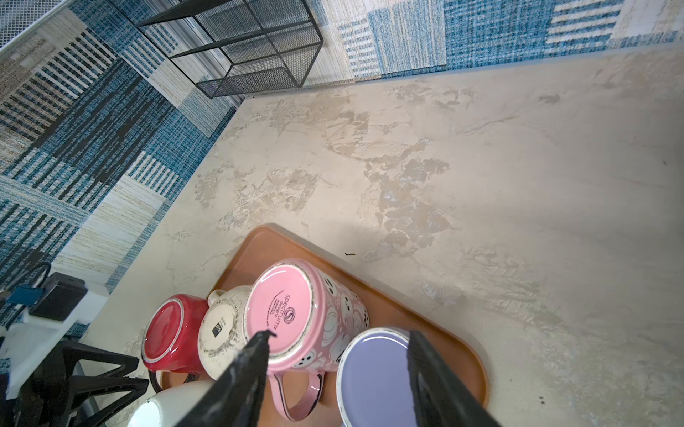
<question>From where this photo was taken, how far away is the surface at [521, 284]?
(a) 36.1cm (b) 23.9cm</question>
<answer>b</answer>
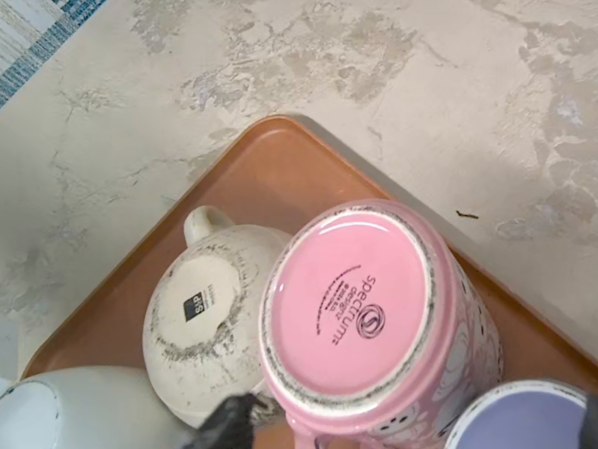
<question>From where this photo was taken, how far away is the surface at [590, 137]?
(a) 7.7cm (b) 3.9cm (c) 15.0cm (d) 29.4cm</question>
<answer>d</answer>
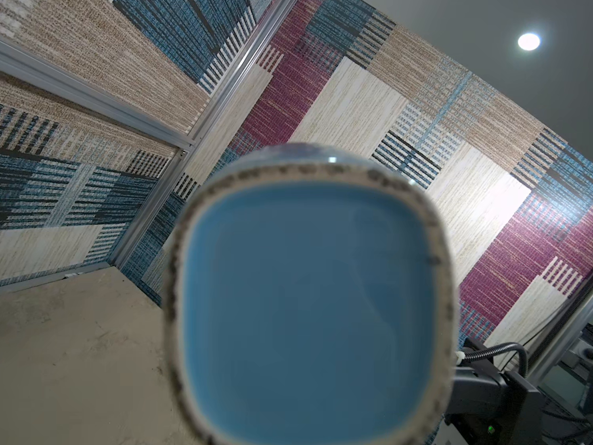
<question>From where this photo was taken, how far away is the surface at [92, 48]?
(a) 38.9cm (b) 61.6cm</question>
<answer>a</answer>
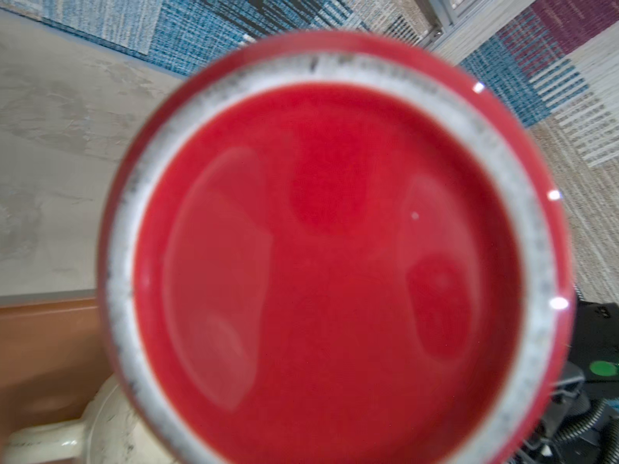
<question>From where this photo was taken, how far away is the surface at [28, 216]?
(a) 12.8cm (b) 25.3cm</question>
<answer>b</answer>
